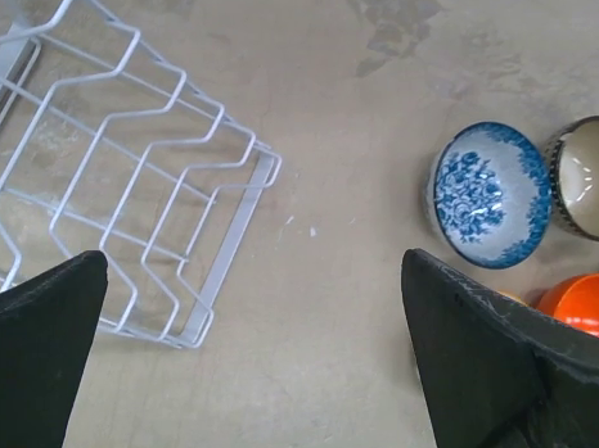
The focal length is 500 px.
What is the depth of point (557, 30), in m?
0.512
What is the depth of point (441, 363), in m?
0.112
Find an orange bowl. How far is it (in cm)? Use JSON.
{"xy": [598, 304], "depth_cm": 45.7}
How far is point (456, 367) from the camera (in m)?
0.102
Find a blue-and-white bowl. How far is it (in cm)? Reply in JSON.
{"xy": [489, 182], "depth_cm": 45.0}
